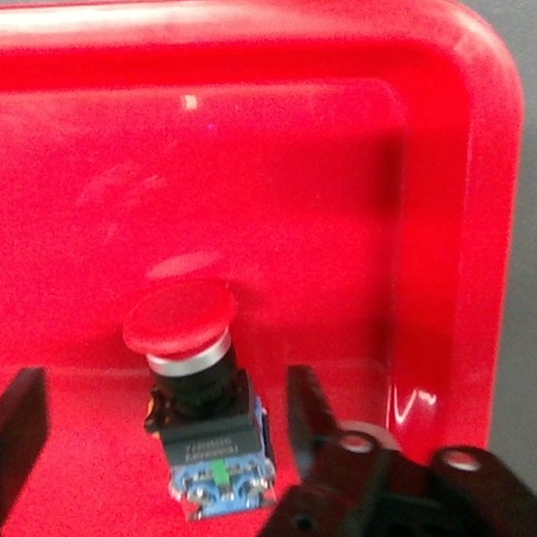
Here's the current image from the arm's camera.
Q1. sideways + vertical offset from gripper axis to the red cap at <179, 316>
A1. You'd move 0.3 cm right and 2.5 cm up.

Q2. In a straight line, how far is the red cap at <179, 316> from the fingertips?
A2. 3.0 cm in a straight line.

